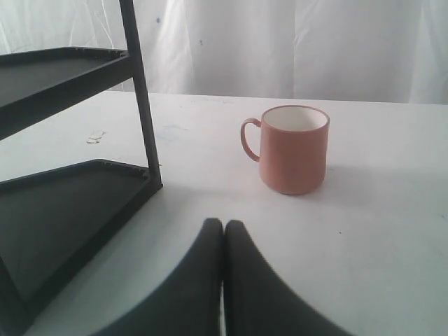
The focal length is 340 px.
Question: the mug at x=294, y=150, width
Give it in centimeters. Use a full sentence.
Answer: The mug at x=294, y=150 has a width of 11.2cm.

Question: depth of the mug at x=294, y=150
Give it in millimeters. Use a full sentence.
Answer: The camera sees the mug at x=294, y=150 at a depth of 399mm.

